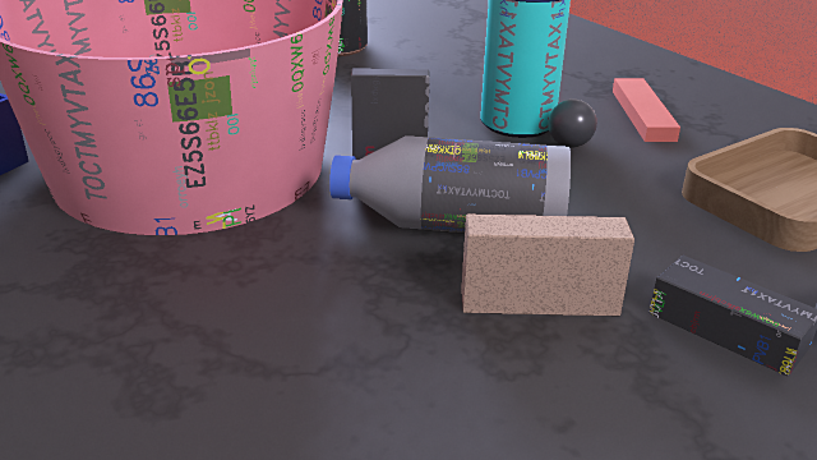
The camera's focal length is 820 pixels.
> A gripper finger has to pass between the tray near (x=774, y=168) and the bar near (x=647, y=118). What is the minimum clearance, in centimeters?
6
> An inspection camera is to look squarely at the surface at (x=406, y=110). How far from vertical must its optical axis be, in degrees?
90
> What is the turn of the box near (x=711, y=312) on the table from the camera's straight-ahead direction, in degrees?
49
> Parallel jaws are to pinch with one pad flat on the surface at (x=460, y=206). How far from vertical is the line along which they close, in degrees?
87
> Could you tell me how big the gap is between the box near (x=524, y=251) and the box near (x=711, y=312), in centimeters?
2
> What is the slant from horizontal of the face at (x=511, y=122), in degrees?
90
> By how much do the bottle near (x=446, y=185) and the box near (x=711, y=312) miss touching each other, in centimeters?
7
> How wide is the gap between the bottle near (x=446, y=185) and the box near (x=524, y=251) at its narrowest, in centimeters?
4
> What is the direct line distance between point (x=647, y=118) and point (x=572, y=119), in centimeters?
9
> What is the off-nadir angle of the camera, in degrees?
59
